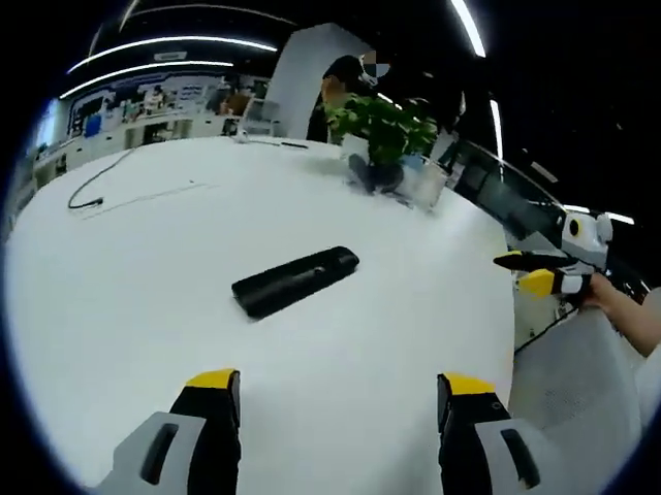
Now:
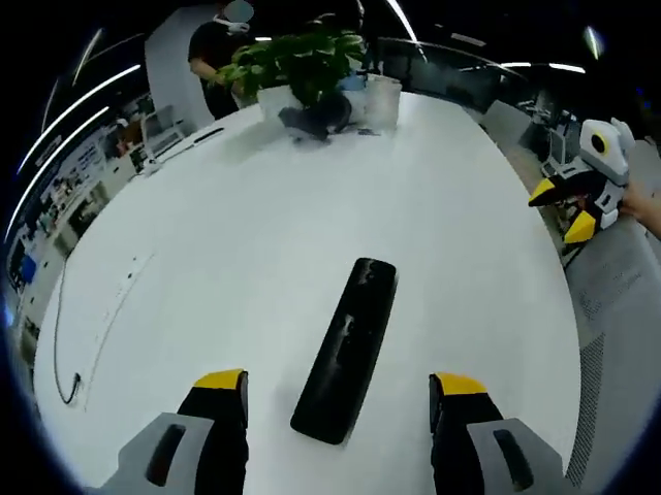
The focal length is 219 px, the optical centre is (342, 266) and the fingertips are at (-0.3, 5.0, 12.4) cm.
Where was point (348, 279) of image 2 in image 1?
[328, 249]
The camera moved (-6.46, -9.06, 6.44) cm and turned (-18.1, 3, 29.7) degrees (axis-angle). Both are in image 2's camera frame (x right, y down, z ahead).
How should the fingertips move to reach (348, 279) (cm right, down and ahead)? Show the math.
Match in image 1: (328, 249)
Lens distortion: small
Corrected for the turn = (328, 249) rotated by (18.1, -3, -29.7) degrees = (290, 192)
Shift in y = 192 - 279 = -87 px
Pixels from centre = 192 - 266 = -74 px
Depth = (focal length * move down - pixels from centre * move ahead) / shift = (219 * (-9.06) - (-74) * 6.44) / (-87) = (-1984.14 - (-476.56)) / (-87) = -1507.58 / (-87) = 17.3 cm
Right of the camera = (x - centre x) * depth / focal length = (348 - 342) * 17.3 / 219 = 0.5 cm
Down from the camera = (y - centre y) * depth / focal length = (279 - 266) * 17.3 / 219 = 1.0 cm
From the fingertips = (right, down, depth) - fingertips = (0.5, 1.0, 17.3) - (-0.3, 5.0, 12.4) = (0.8, -4.0, 4.9) cm
Between the fingers? no
